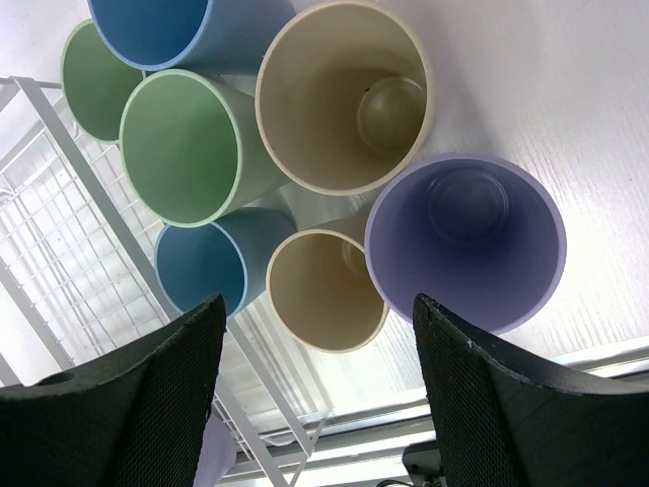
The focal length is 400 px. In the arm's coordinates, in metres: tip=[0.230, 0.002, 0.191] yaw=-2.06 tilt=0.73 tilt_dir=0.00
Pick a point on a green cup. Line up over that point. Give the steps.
Green cup: pixel (197, 159)
Where the gripper would land: (359, 263)
Gap right in the picture: about -0.139 m
Gap up in the picture: about 0.048 m
Picture right, in the arm's axes = (cos(yaw), sin(yaw)) = (cos(-2.06), sin(-2.06)) = (-0.470, -0.883)
Picture up, in the arm's axes = (-sin(yaw), cos(yaw)) = (0.883, -0.470)
Move = gap right * picture right + gap up * picture up = -0.139 * (-0.470, -0.883) + 0.048 * (0.883, -0.470) = (0.108, 0.100) m
Goal = tip + move = (0.230, 0.002) + (0.108, 0.100) = (0.338, 0.102) m
Distance to move = sqrt(0.108^2 + 0.100^2) = 0.147 m
Lined up already (within 0.02 m)? 0.147 >= 0.02, so no
